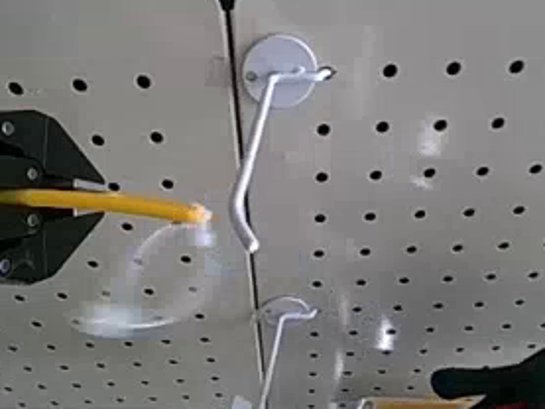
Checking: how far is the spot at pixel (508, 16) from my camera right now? 17.7cm
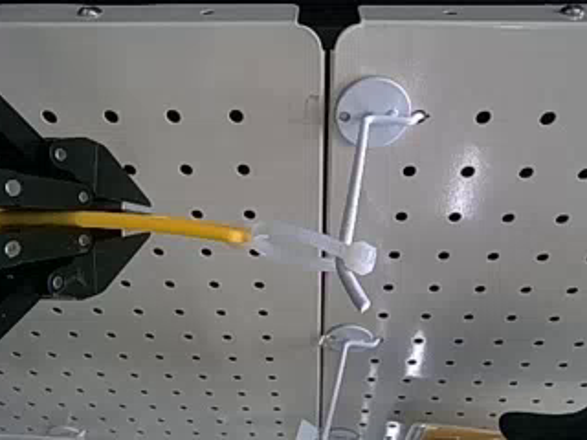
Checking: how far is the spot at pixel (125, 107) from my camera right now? 18.3cm
